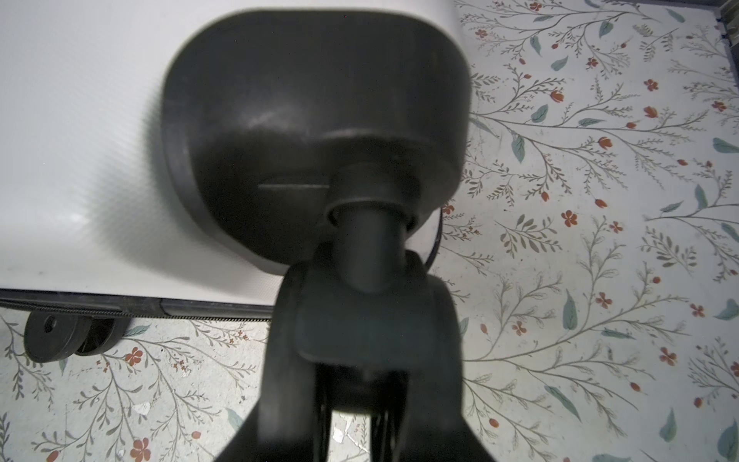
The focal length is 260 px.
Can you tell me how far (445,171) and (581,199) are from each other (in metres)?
0.31

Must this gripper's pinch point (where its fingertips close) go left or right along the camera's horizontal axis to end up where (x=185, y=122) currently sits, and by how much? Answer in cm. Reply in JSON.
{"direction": "left", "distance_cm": 3.8}

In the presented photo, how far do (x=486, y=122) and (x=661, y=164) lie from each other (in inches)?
7.58

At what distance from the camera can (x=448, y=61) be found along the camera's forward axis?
6.1 centimetres

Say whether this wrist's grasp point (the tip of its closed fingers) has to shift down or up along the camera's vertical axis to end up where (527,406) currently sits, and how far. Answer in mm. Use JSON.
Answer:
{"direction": "down", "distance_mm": 98}

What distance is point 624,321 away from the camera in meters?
0.24

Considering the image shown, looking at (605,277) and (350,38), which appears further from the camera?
(605,277)

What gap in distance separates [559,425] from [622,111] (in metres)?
0.33

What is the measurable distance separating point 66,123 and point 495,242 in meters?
0.30

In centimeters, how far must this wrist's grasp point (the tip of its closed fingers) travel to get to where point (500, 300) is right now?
21.3

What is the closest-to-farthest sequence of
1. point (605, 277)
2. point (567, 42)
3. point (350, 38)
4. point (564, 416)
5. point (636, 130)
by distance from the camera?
point (350, 38)
point (564, 416)
point (605, 277)
point (636, 130)
point (567, 42)

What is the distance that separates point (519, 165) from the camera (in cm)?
29.4

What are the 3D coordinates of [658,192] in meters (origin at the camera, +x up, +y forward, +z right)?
(0.033, 0.279, 0.327)

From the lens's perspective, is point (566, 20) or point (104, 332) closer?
point (104, 332)

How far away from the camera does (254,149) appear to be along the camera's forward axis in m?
0.06

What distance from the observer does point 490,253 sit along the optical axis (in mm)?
266

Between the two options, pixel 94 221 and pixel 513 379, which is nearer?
pixel 94 221

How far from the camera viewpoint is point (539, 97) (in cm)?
32.0

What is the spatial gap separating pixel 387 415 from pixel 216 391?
24.0 cm

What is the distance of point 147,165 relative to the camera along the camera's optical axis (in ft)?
0.22

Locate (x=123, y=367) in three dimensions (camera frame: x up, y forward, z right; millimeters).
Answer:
(-127, 246, -221)

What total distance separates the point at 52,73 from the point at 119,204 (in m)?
0.04

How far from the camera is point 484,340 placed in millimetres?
243

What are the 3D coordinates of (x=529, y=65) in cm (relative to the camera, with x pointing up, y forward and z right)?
(19.4, 33.5, 22.6)

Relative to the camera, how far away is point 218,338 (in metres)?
0.25

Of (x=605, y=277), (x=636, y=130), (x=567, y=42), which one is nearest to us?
(x=605, y=277)

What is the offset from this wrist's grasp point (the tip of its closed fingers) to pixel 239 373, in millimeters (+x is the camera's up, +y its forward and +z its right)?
(-79, 147, -108)
